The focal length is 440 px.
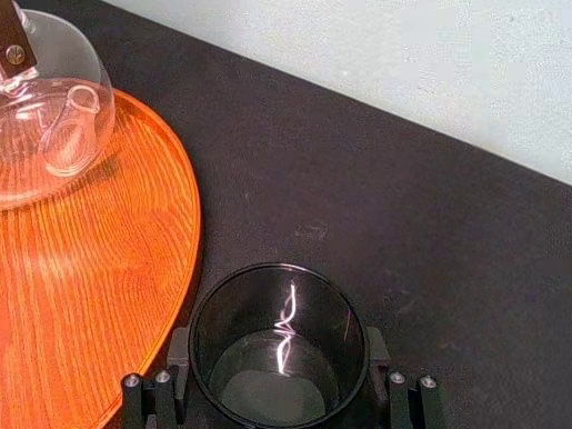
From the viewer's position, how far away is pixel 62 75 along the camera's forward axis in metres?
0.236

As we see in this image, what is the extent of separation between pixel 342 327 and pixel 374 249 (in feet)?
0.281

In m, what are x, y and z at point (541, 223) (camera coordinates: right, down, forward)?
(0.157, 0.006, 0.277)

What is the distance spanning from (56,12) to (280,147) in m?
0.320

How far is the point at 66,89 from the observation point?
0.235 metres

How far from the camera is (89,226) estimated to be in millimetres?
260

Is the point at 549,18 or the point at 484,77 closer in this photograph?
the point at 549,18

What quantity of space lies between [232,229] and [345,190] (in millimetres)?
80

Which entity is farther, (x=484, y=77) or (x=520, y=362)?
(x=484, y=77)

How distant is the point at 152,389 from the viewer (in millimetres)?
148

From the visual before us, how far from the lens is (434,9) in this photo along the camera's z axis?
0.281 m

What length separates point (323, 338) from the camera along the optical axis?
0.192 m

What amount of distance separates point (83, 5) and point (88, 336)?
0.396 meters

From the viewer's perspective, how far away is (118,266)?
242 millimetres

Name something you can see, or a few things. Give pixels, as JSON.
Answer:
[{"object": "glass", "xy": [280, 341]}]

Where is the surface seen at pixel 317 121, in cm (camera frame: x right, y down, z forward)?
(2.3, -7.1, 33.7)

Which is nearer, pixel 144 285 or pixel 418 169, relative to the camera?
pixel 144 285

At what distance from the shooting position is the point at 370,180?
0.297 metres
